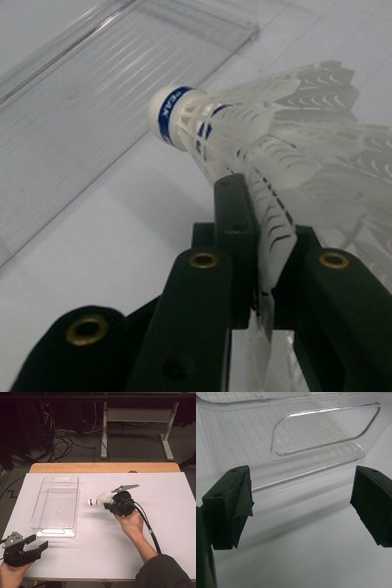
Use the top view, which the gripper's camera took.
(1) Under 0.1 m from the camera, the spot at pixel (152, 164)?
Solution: No.
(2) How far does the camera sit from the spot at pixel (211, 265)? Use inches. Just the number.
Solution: 2.8
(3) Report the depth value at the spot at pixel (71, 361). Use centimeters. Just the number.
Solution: 5.2
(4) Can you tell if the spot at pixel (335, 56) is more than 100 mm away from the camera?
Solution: Yes.
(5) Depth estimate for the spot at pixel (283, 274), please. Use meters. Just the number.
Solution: 0.077
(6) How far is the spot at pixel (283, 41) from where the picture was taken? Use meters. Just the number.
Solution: 0.248
